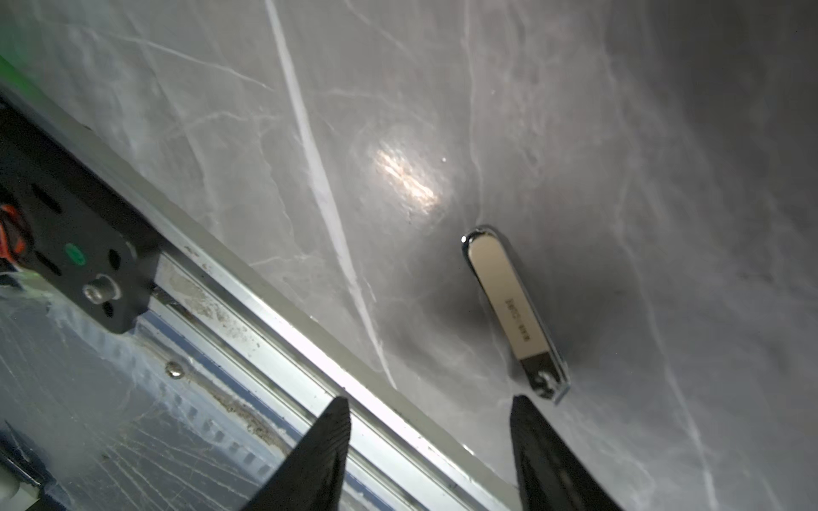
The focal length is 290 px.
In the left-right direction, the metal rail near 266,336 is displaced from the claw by 6.9 cm left.
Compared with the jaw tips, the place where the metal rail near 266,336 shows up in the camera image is higher.
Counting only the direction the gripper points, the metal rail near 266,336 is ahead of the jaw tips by 3.8 cm.
